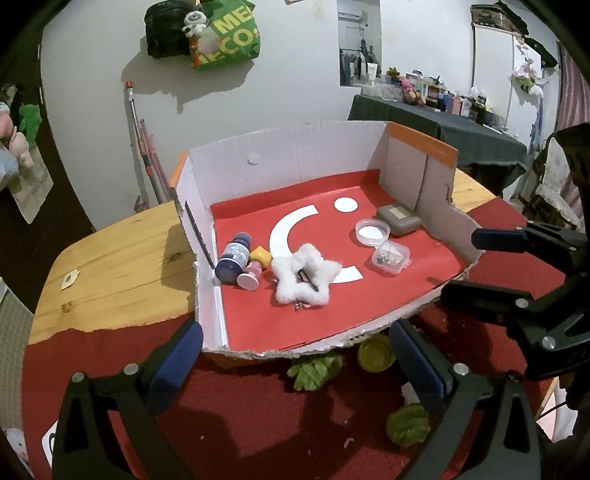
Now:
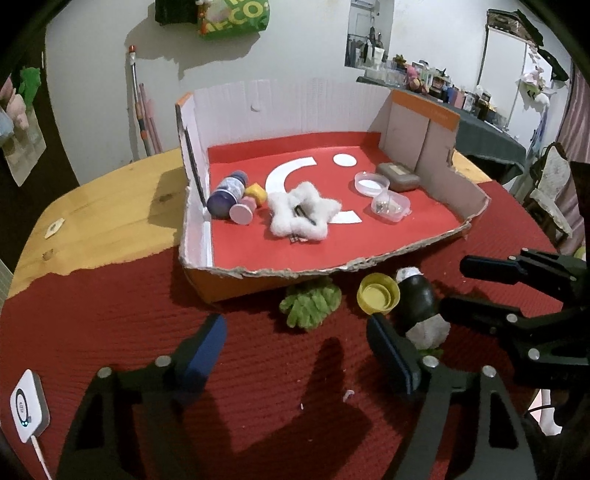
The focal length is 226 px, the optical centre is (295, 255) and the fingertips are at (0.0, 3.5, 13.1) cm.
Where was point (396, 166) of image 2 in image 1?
[396, 209]
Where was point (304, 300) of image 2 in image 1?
[308, 369]
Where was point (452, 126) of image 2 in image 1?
[450, 163]
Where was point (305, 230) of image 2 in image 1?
[308, 298]
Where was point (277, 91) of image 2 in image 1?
[271, 141]
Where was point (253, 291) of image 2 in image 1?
[263, 362]
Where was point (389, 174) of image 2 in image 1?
[390, 219]
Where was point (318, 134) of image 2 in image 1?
[317, 180]
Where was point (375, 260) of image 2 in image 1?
[369, 333]
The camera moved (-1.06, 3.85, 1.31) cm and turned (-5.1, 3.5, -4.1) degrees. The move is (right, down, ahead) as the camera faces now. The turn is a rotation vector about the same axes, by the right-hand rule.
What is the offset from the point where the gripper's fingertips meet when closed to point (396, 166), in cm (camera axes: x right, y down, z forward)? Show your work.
In image 1: (396, 209)
Lens distortion: too large to triangulate
Depth by eye: about 24.6 cm
Right of the camera: about 12.7 cm
Down from the camera: about -11.1 cm
From the fingertips = (right, down, depth) - fingertips = (12.7, -11.1, 24.6) - (0.0, 3.5, 13.1) = (12.7, -14.6, 11.5) cm
Between the fingers? no
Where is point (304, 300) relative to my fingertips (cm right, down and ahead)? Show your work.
In image 1: (308, 369)
Lens distortion: too large to triangulate
Depth by eye: about 13.2 cm
Right of the camera = (x - centre x) * depth / focal length = (304 - 295) * 13.2 / 226 = 0.5 cm
Down from the camera = (y - centre y) * depth / focal length = (300 - 255) * 13.2 / 226 = 2.6 cm
From the fingertips = (right, down, depth) - fingertips = (0.5, 2.6, 13.2) - (0.0, 3.5, 13.1) = (0.5, -0.9, 0.1) cm
Between the fingers? yes
